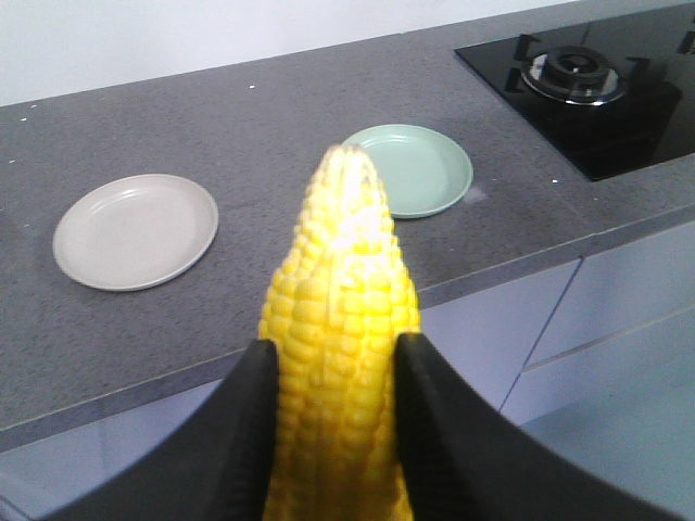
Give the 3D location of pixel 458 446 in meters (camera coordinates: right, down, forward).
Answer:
(0.017, 0.029, 0.074)

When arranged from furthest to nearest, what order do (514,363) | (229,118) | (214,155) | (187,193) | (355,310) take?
1. (514,363)
2. (229,118)
3. (214,155)
4. (187,193)
5. (355,310)

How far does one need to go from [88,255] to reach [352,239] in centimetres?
62.5

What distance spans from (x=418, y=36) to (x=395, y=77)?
163mm

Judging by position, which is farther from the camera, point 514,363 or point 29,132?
point 514,363

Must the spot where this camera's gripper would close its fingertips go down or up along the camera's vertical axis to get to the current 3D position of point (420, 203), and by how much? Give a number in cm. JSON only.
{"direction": "up", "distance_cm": 7.9}

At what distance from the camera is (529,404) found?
3.833 feet

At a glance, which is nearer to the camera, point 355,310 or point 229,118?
point 355,310

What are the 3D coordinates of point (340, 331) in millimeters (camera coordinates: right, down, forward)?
(1, 19, 111)

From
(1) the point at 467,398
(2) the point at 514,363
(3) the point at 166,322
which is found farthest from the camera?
(2) the point at 514,363

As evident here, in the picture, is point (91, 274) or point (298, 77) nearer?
point (91, 274)

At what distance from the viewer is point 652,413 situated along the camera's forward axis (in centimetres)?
146.7

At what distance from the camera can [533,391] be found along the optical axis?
3.660 feet

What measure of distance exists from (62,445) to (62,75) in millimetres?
609

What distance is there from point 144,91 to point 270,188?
1.115 ft

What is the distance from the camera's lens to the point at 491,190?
76.8 cm

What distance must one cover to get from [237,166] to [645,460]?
4.259ft

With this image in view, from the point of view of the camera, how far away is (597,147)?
82.9 cm

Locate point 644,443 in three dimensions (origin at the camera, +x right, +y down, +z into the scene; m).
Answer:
(0.810, 0.537, 1.409)

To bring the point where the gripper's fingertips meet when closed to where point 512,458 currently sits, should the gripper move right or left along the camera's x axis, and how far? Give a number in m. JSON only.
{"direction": "right", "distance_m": 0.023}

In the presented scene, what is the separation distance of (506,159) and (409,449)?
2.608 ft

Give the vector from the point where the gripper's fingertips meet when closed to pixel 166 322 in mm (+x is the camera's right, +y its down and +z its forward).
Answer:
(-192, 66, 489)

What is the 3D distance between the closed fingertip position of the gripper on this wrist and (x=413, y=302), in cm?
2.4

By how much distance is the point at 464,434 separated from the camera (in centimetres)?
7.8

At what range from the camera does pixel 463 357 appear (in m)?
0.845

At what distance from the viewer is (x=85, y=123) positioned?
863 mm

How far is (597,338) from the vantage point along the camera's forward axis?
1.031 metres
